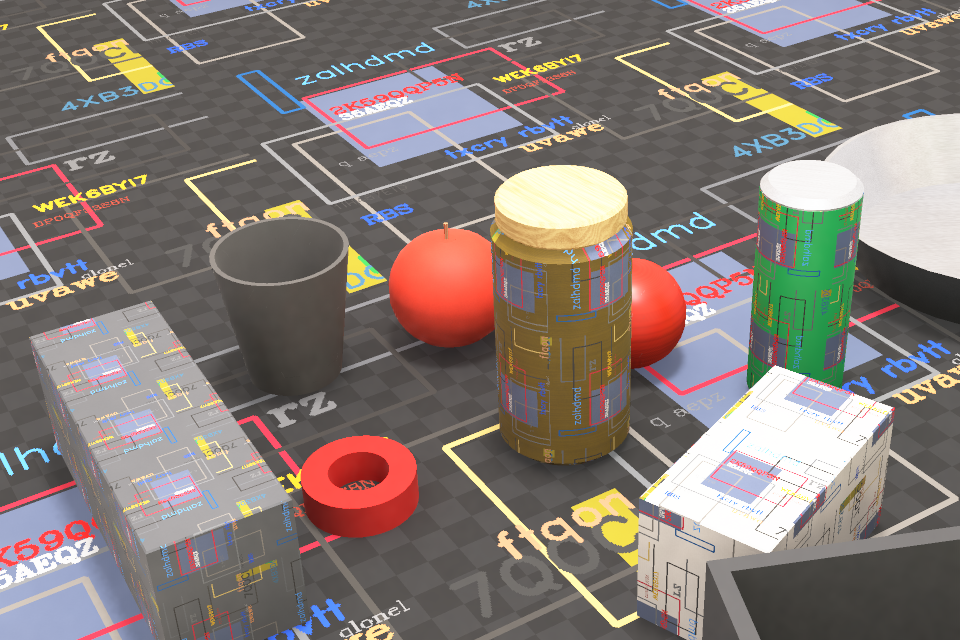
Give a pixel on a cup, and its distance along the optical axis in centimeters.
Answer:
(290, 313), 78.7 centimeters

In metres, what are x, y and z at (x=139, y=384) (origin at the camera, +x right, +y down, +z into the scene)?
(-0.171, 0.032, 0.711)

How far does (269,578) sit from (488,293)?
0.247 metres

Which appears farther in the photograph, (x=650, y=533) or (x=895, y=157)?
(x=895, y=157)

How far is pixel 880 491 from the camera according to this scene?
0.695m

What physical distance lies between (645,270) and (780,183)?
106 millimetres

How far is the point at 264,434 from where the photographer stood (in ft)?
2.614

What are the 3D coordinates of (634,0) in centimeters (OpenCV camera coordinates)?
(14.7, -30.4, 135.1)

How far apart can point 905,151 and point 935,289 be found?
0.618ft

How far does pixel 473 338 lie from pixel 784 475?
258mm

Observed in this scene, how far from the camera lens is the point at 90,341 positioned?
74.7 centimetres

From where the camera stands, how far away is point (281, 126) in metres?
1.145

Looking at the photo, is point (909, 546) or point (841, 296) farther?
point (841, 296)

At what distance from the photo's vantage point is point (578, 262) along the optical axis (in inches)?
27.06

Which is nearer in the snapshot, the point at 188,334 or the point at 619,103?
the point at 188,334

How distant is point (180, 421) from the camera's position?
2.241 ft

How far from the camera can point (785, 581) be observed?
58.7 centimetres

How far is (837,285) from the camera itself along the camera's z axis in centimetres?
74.6
